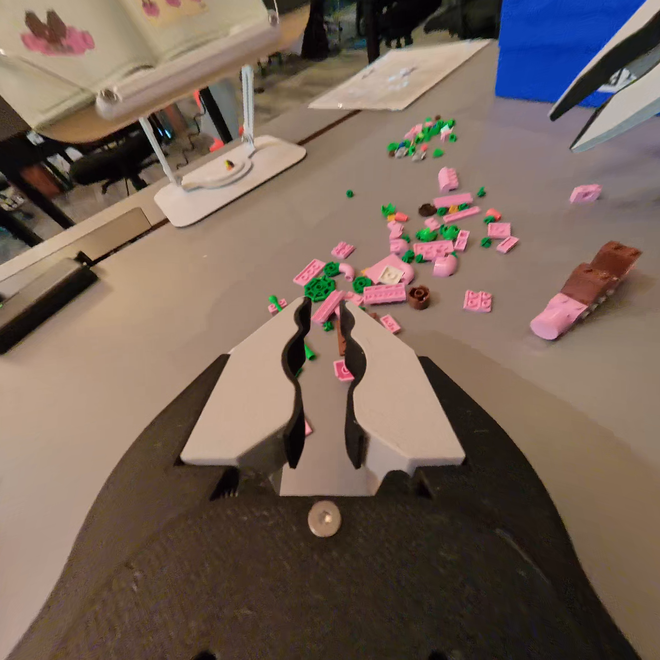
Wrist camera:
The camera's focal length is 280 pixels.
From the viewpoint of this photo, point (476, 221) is 25.1 cm away.
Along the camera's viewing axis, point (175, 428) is 7.1 cm out.
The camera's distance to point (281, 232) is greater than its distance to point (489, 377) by 14.5 cm.
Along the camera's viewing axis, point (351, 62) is 328.7 cm out.
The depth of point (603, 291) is 16.0 cm.
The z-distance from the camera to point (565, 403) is 15.2 cm.
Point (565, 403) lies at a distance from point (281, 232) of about 28.9 cm.
